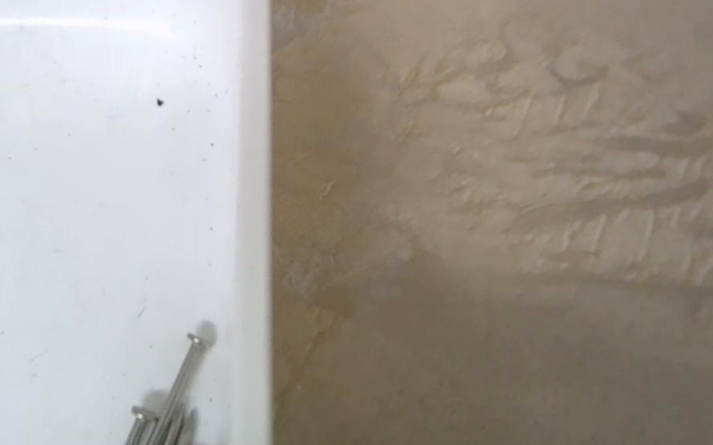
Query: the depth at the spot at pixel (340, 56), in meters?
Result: Maybe 0.161m.
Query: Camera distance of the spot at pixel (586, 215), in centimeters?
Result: 13.8cm from the camera.
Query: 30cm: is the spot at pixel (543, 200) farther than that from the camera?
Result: No
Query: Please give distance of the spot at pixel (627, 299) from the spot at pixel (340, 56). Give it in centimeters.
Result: Just about 9.2cm.
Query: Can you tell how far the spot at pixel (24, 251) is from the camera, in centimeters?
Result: I'd estimate 13.6cm.
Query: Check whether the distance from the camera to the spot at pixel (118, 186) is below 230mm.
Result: Yes
